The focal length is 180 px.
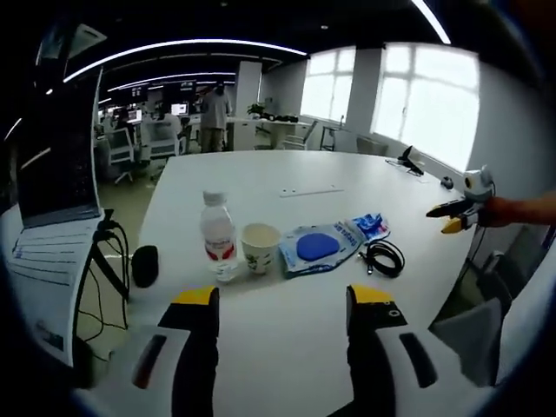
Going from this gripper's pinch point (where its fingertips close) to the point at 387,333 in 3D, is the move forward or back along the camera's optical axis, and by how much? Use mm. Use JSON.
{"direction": "back", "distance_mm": 69}

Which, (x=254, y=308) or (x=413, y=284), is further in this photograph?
(x=413, y=284)

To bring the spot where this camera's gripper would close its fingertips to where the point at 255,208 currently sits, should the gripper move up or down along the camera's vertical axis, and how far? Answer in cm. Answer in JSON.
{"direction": "up", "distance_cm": 5.0}

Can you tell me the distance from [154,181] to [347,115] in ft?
12.019

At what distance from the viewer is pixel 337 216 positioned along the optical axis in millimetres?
553

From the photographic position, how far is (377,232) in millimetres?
492

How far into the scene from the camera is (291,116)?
3599mm

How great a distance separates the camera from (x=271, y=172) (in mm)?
808

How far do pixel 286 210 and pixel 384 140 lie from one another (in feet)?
9.399

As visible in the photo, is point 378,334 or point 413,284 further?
point 413,284

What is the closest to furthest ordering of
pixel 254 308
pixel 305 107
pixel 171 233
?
pixel 254 308 → pixel 171 233 → pixel 305 107

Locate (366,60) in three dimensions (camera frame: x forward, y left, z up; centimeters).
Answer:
(232.9, -154.3, 275.9)

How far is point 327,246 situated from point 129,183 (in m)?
3.131

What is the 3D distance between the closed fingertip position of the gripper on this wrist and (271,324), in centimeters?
18.7

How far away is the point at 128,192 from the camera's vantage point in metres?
1.933

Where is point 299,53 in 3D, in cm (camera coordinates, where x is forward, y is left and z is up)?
(365.5, -42.4, 419.6)

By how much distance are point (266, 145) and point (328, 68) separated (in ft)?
8.177

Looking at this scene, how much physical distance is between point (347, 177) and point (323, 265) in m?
0.627

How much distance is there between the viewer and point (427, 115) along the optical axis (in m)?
1.764

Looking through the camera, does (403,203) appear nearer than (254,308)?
No

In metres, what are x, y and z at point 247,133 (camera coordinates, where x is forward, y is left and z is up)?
(3.135, 0.671, 1.372)

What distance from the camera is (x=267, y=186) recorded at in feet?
2.212

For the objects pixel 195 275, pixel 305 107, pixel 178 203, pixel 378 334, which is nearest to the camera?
pixel 378 334

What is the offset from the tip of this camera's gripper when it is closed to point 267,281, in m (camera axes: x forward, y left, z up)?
(0.201, 0.029, -0.089)

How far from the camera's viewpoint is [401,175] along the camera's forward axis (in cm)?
117.4

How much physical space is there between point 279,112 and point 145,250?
243.04 inches

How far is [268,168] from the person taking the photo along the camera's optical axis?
0.835 meters
